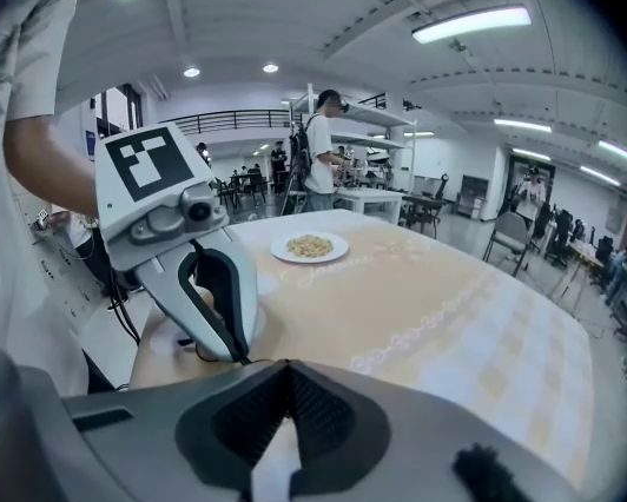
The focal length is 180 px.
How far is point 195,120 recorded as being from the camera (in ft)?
14.17

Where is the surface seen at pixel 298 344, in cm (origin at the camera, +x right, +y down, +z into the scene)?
(-1.3, 9.0, 15.5)

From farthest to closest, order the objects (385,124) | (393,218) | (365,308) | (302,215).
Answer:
(385,124) → (393,218) → (302,215) → (365,308)

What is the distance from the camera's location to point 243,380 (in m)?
0.07

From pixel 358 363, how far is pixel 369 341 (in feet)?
0.10

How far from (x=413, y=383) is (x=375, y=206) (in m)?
3.64

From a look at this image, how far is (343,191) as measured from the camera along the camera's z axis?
1779 millimetres

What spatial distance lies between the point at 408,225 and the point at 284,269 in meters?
3.55

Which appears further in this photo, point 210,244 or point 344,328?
point 344,328

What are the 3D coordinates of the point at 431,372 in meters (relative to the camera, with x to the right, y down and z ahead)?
(0.109, 0.104, 0.122)

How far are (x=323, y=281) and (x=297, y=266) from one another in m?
0.06

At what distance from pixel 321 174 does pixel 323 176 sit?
0.02 meters

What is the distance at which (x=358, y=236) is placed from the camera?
0.43 metres

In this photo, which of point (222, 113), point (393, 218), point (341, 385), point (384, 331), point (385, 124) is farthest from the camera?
point (222, 113)

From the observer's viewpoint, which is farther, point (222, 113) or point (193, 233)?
point (222, 113)

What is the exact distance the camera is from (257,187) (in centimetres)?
458.3

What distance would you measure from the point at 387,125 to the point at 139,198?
383.9cm

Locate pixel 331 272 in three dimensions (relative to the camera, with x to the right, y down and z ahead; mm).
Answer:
(29, 34, 277)

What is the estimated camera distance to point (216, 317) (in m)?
0.12

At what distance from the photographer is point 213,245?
139 mm

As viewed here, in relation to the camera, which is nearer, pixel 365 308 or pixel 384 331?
pixel 384 331

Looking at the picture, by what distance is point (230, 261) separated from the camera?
14.3 centimetres

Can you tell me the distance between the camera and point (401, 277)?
10.43 inches
